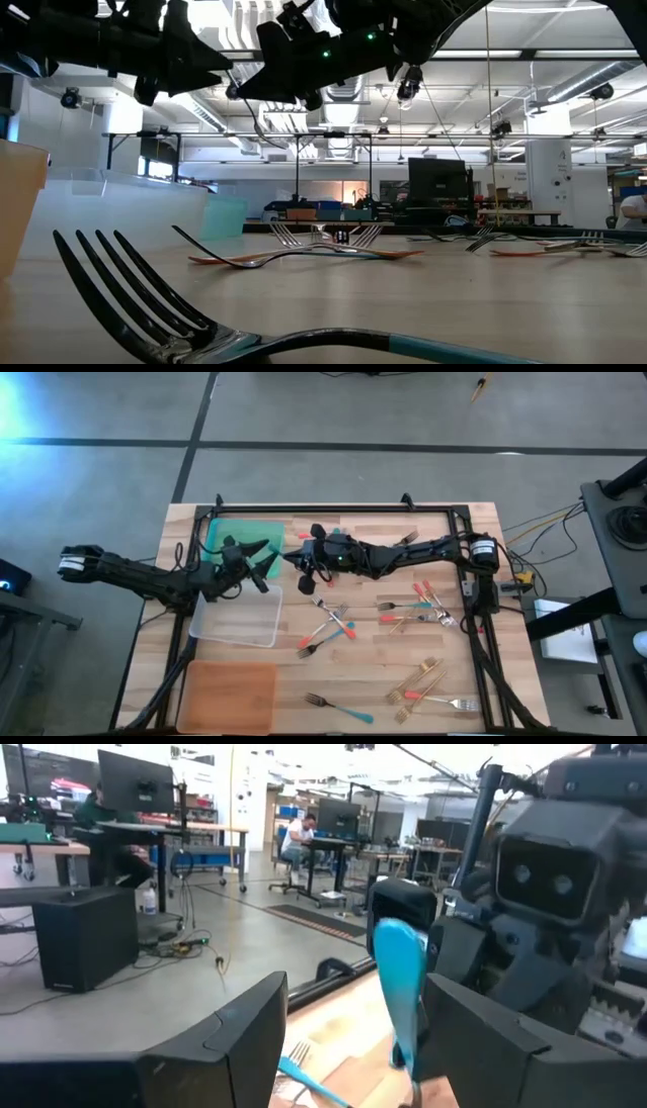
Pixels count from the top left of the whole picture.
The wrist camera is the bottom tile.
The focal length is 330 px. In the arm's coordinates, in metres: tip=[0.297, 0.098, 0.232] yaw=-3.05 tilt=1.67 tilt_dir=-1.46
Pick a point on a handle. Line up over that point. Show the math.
Handle: at (397, 977)
Going straight down, the gripper lands at: (356, 986)
Error right in the image: about 0.012 m
Error up in the image: about -0.004 m
Image right, in the arm's axes = (cos(yaw), sin(yaw)) = (cos(-3.05), sin(-3.05)) = (-0.996, -0.091)
Image up, in the arm's axes = (-sin(yaw), cos(yaw)) = (0.091, -0.996)
Move = error right * image right + error up * image up = 0.012 * (-0.996, -0.091) + (-0.004) * (0.091, -0.996) = (-0.012, 0.003) m
Target = tip + move = (0.297, 0.098) + (-0.012, 0.003) = (0.285, 0.101) m
Length of the move = sqrt((-0.012)^2 + 0.003^2) = 0.012 m
Lined up before moving (within 0.02 m)? 0.012 < 0.02, so yes
